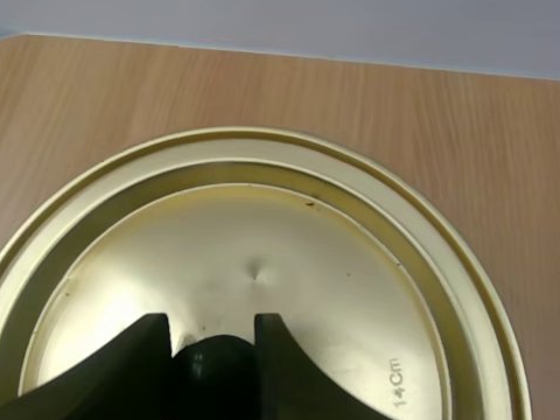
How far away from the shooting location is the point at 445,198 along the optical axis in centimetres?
27.3

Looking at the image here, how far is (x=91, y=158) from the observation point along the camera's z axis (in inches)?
11.51

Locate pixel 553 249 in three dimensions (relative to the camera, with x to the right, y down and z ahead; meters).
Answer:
(0.153, 0.022, 0.259)

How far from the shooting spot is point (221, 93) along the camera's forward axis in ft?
1.005

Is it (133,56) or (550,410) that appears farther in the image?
(133,56)

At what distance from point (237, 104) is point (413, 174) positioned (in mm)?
122

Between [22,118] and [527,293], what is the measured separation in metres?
0.336

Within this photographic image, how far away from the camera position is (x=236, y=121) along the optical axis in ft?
0.977

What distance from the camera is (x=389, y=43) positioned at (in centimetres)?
29.5

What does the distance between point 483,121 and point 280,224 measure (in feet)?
0.642

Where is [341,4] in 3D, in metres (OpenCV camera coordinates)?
(0.036, -0.121, 0.269)

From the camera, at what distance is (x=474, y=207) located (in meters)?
0.270

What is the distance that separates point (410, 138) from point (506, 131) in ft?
0.197

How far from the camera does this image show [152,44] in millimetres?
324

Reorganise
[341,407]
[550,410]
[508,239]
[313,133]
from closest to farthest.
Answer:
1. [341,407]
2. [550,410]
3. [508,239]
4. [313,133]

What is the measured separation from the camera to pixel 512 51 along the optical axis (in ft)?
0.941

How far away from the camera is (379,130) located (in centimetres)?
29.2

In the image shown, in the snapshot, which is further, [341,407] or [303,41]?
[303,41]

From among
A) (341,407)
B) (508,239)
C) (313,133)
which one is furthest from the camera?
(313,133)

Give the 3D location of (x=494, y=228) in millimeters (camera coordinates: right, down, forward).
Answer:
(123, 10, 265)

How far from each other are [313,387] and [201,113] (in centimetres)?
25.1

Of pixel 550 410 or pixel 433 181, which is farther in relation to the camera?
pixel 433 181

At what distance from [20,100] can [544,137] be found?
34.9 centimetres
